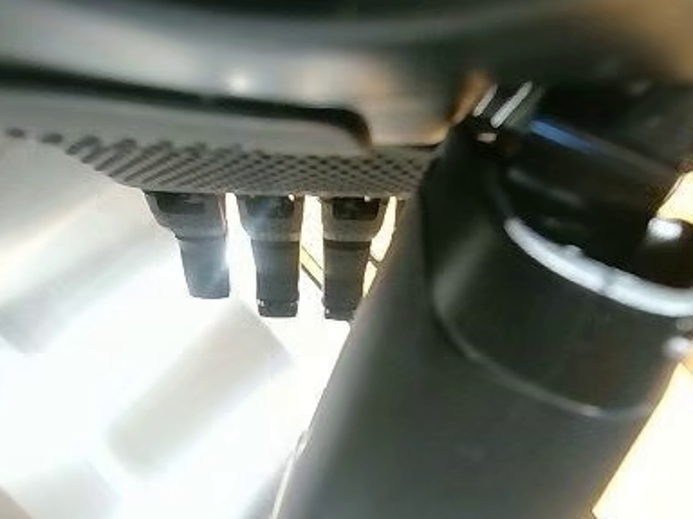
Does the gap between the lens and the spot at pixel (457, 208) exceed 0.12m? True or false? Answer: false
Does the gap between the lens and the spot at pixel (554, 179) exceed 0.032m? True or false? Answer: true
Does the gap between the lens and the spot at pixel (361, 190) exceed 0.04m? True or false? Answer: true
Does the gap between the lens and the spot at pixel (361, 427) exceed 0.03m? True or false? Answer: true
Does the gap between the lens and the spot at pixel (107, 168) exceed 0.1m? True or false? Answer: false
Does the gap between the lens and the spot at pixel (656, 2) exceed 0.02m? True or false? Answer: true
